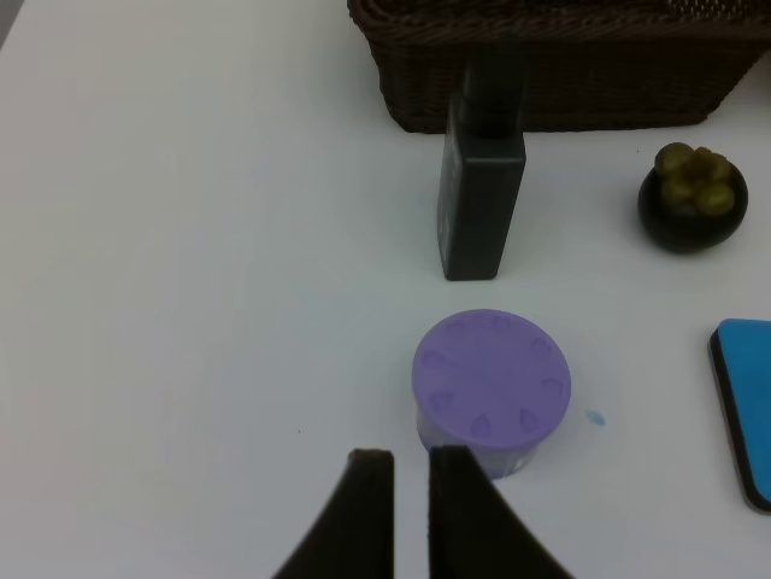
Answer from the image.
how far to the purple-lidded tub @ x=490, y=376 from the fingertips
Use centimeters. ~23.1cm.
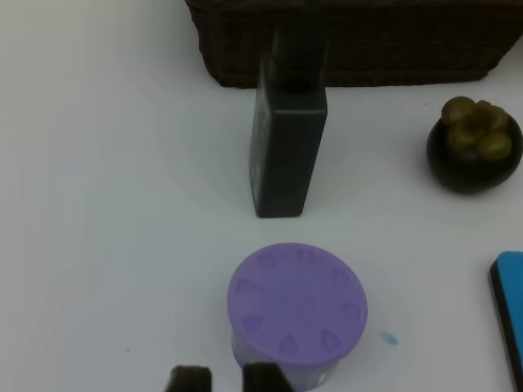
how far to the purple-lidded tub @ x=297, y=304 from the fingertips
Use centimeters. ~23.1cm.
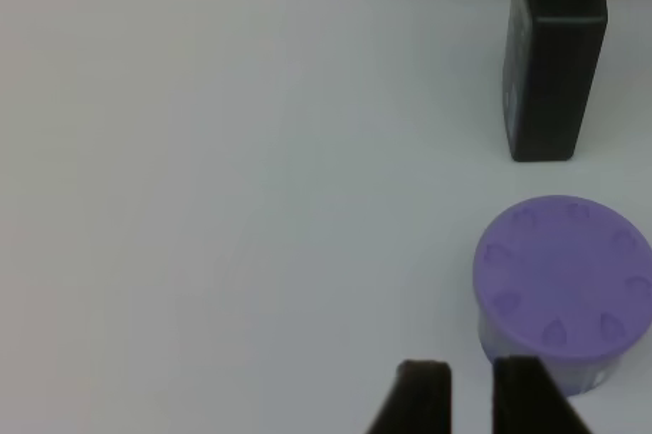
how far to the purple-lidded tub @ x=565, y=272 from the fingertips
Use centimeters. ~23.2cm.
